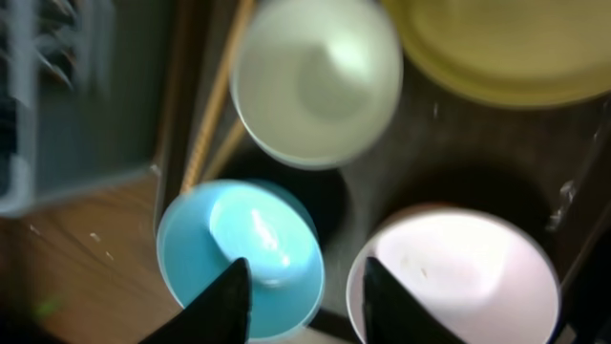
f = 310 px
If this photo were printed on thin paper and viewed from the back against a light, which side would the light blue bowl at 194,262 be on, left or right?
Right.
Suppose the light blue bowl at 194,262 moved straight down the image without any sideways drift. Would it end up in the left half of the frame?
Yes.
